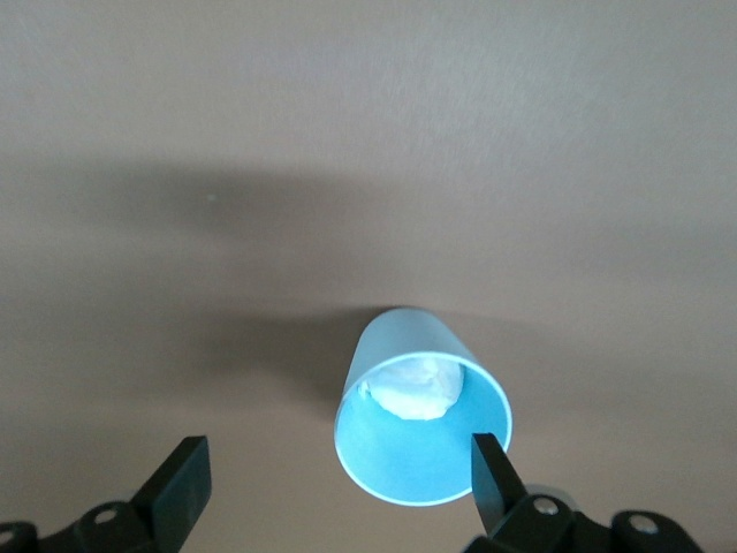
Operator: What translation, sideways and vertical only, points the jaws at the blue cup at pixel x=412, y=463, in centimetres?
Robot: 3.2 cm to the right and 3.8 cm down in the gripper's frame.
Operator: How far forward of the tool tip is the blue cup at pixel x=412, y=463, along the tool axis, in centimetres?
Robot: Something like 5.2 cm.
